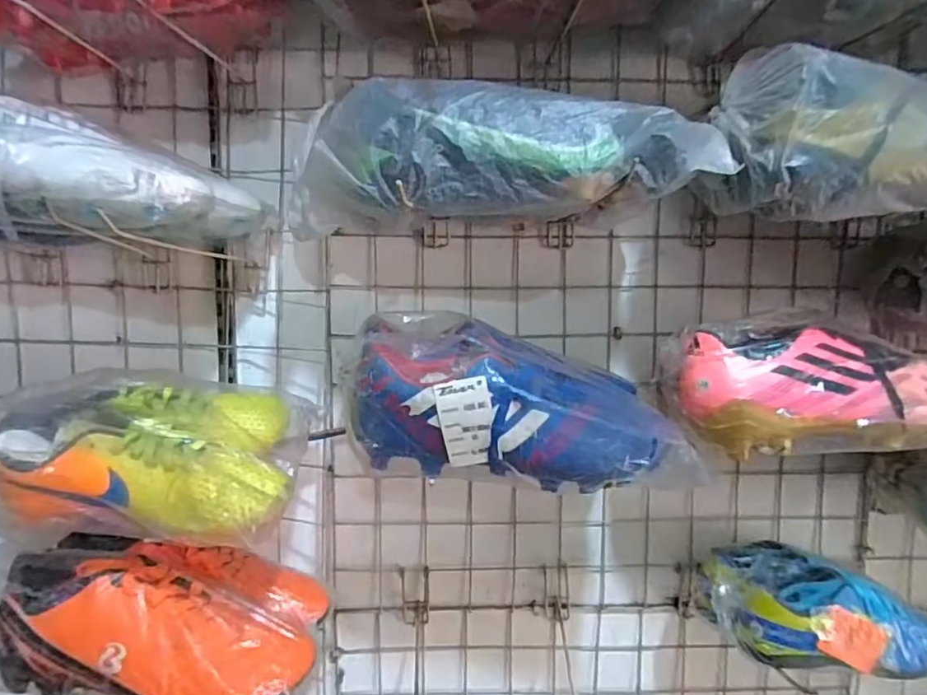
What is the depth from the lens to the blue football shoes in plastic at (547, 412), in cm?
47.9
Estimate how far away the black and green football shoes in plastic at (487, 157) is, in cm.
49.7
